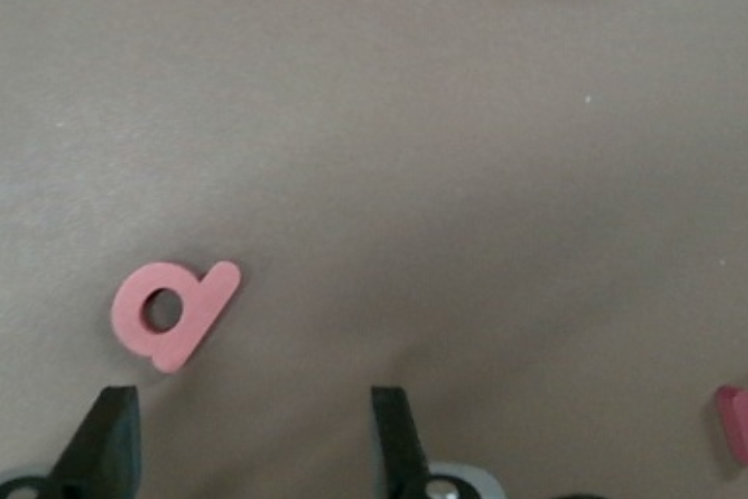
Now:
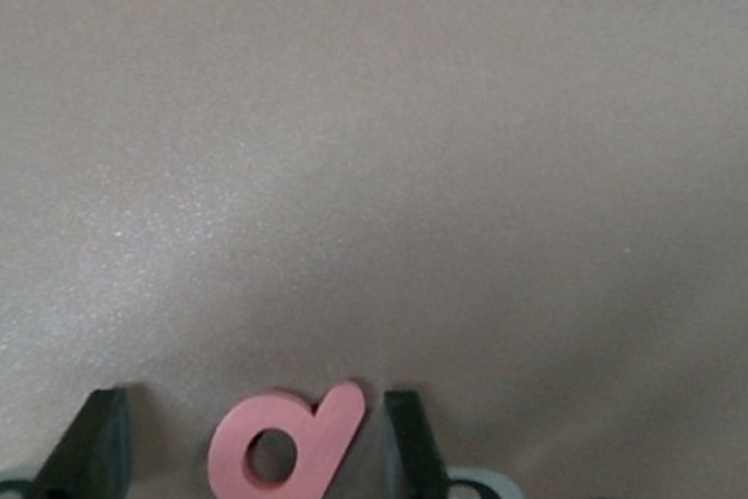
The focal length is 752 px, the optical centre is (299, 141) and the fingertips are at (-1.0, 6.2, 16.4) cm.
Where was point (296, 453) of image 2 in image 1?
[182, 308]
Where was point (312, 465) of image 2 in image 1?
[193, 318]
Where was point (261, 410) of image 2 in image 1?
[159, 274]
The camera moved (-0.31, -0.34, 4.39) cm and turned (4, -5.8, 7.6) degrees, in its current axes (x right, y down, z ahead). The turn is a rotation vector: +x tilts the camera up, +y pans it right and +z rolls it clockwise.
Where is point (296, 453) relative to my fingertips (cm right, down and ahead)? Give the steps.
Same point in image 1: (182, 308)
Lens distortion: small
Without the rotation = (182, 308) rotated by (-4, 5.8, -7.6) degrees = (284, 371)
Parallax in y = 371 − 453 = -82 px
Pixels from centre = 371 − 141 = 230 px
Depth = (focal length × move down − pixels from centre × move ahead) ÷ parallax = (752 × (-0.34) − 230 × 4.39) ÷ (-82) = (-255.68 − 1009.7) ÷ (-82) = -1265.38 ÷ (-82) = 15.4 cm
Right of the camera = (x − centre x) × depth ÷ focal length = (296 − 299) × 15.4 ÷ 752 = -0.1 cm
Down from the camera = (y − centre y) × depth ÷ focal length = (453 − 141) × 15.4 ÷ 752 = 6.4 cm
Offset = (right, down, depth) − fingertips = (-0.1, 6.4, 15.4) − (-1.0, 6.2, 16.4) = (0.9, 0.2, -1.0) cm
If I closed now, would that point be between the fingertips? yes
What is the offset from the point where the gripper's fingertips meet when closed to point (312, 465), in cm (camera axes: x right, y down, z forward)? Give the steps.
Same point in image 1: (193, 318)
Lens distortion: small
Without the rotation = (193, 318) rotated by (-4, 5.8, -7.6) degrees = (296, 380)
Parallax in y = 380 − 465 = -85 px
Pixels from centre = 380 − 141 = 239 px
Depth = (focal length × move down − pixels from centre × move ahead) ÷ parallax = (752 × (-0.34) − 239 × 4.39) ÷ (-85) = (-255.68 − 1049.21) ÷ (-85) = -1304.89 ÷ (-85) = 15.4 cm
Right of the camera = (x − centre x) × depth ÷ focal length = (312 − 299) × 15.4 ÷ 752 = 0.3 cm
Down from the camera = (y − centre y) × depth ÷ focal length = (465 − 141) × 15.4 ÷ 752 = 6.6 cm
Offset = (right, down, depth) − fingertips = (0.3, 6.6, 15.4) − (-1.0, 6.2, 16.4) = (1.3, 0.4, -1.0) cm
If I closed now, would that point be between the fingertips? yes
